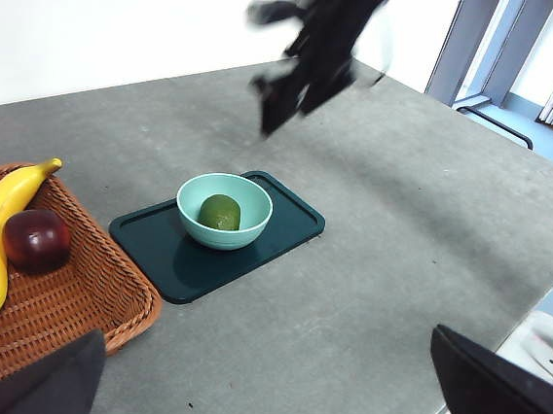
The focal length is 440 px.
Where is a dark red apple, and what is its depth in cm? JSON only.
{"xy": [36, 235], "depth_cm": 45.3}
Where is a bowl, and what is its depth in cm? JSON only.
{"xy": [250, 196], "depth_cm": 60.3}
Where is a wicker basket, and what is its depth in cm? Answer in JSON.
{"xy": [101, 292], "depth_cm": 46.8}
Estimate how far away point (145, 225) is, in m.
0.583
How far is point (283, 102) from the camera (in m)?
0.471
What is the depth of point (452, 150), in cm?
89.9
